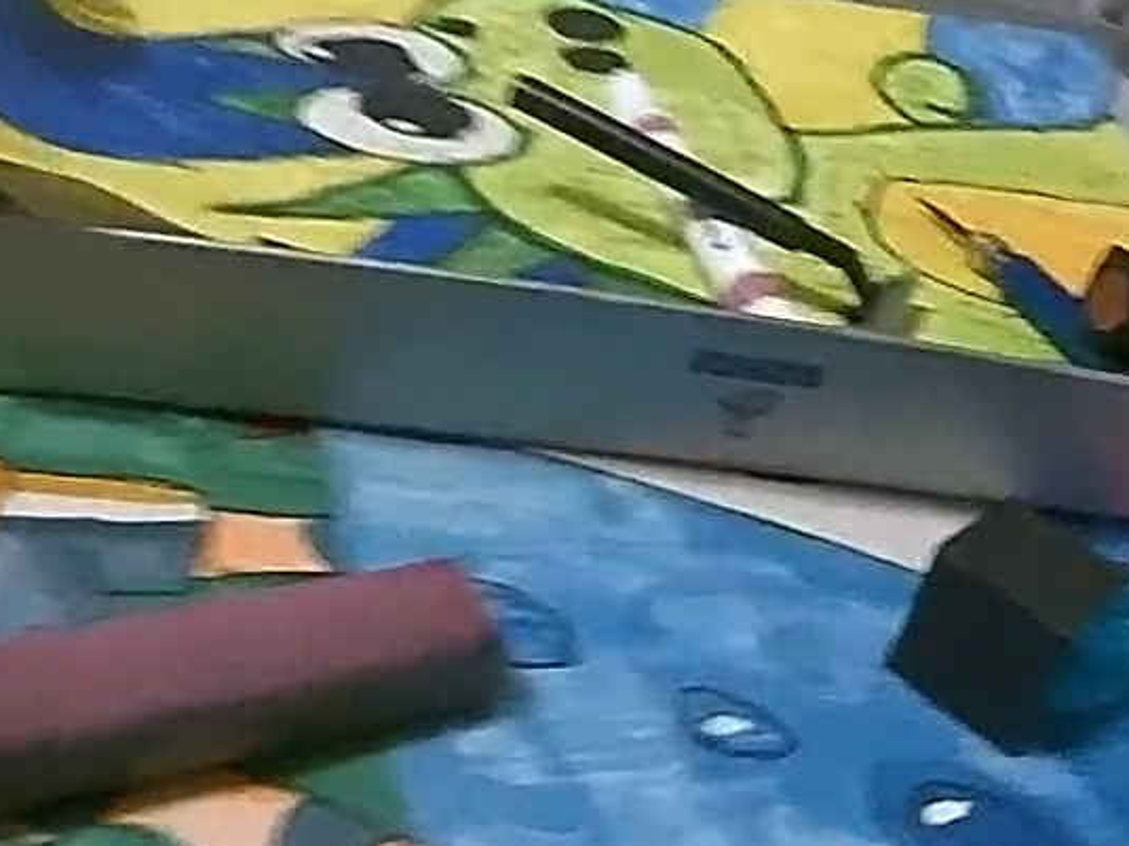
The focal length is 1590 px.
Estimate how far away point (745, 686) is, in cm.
26.0
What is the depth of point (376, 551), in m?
0.27
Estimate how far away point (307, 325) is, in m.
0.27
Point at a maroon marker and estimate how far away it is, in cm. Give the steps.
Pixel: (53, 716)
Edges: (84, 625), (120, 788)
Apparent size = √((120 − 84)² + (788 − 625)²) = 167 px
Physical size ≈ 2.3 cm
Depth = focal length × physical size / apparent size = 1590 × 2.3 / 167 = 21.9 cm
